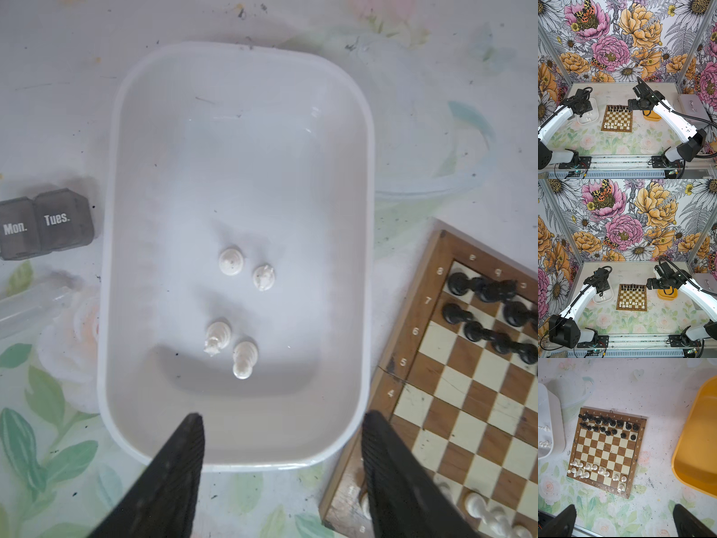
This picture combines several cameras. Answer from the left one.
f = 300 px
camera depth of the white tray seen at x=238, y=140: 9.8 inches
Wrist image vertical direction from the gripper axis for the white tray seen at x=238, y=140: up
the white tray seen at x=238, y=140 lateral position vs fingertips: 1.4 inches to the left
